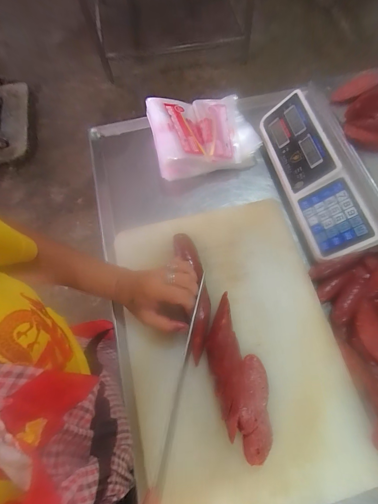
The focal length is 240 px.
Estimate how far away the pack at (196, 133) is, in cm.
47.6
